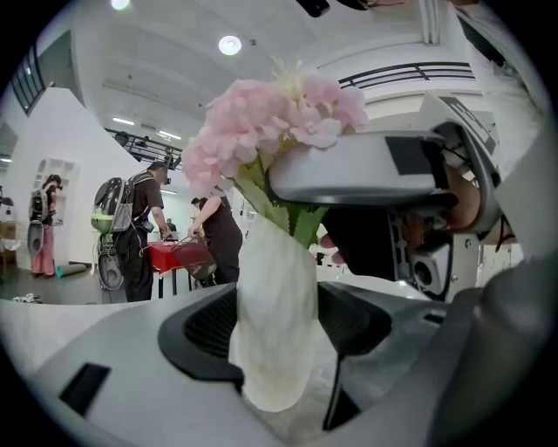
depth to point (166, 263) (cm): 77.9
range to point (371, 115) (cm): 120.4
d(point (166, 263), point (174, 263)) (cm): 7.1
point (174, 263) depth estimate (cm): 84.6
